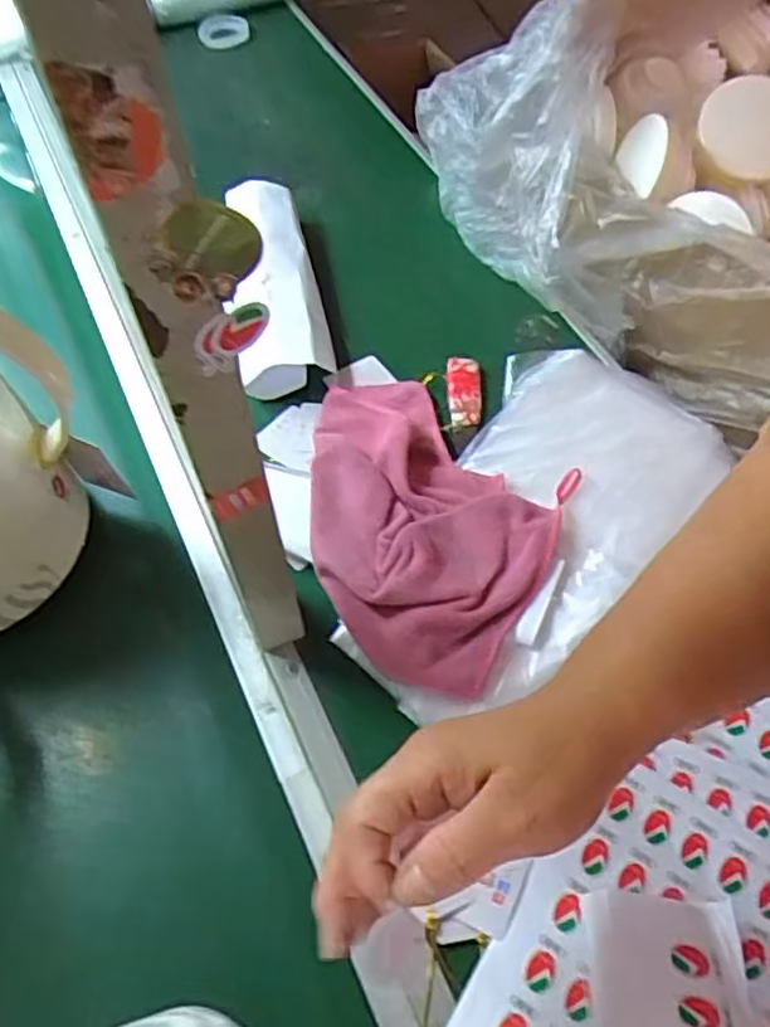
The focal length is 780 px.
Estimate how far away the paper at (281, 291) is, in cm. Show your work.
Edge pixels: (257, 179), (292, 394)
Physical span ≈ 18.7 cm
Apparent span = √((292 − 257)² + (394 − 179)²) = 218 px
Distance = focal length × physical span ÷ apparent span = 780 × 18.7 ÷ 218 = 66.9 cm
